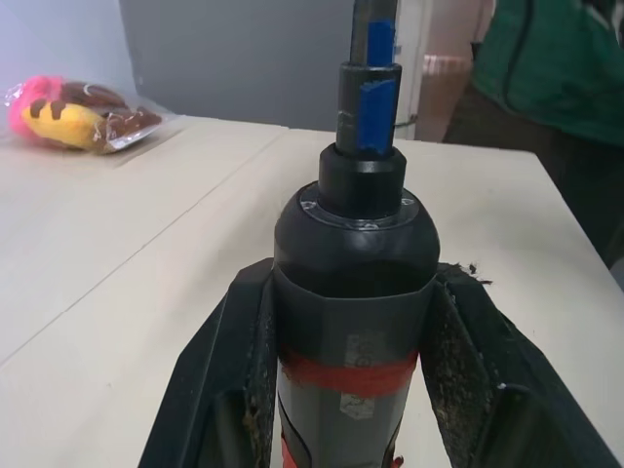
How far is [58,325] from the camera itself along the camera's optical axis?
245 mm

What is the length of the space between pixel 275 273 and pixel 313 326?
0.043ft

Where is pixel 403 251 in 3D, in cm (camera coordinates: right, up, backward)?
(1.6, -0.2, -6.9)

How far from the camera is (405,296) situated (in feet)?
0.235

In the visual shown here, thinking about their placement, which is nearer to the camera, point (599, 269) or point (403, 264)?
point (403, 264)

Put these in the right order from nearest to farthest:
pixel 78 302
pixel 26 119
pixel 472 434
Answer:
pixel 472 434 < pixel 78 302 < pixel 26 119

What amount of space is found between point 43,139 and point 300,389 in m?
0.593

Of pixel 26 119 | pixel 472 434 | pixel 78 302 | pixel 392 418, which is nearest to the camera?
pixel 472 434

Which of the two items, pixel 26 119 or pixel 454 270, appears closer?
pixel 454 270

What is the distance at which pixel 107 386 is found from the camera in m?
0.207

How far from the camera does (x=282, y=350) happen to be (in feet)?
0.270

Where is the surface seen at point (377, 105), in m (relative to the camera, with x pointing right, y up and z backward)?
(0.011, 0.022, -0.065)

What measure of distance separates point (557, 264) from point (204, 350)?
13.12 inches

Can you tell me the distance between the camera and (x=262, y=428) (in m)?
0.064

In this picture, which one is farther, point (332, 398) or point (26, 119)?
point (26, 119)

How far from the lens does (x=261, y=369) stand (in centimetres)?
6.4

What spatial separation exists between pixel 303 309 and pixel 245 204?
13.16 inches

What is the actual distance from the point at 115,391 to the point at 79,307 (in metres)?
0.085

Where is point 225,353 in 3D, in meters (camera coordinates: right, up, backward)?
(-0.014, -0.019, -0.063)

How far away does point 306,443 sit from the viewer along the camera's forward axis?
0.091 metres

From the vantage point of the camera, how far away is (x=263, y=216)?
0.376 metres

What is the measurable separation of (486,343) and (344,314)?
24 mm

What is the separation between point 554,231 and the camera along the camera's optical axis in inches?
14.35
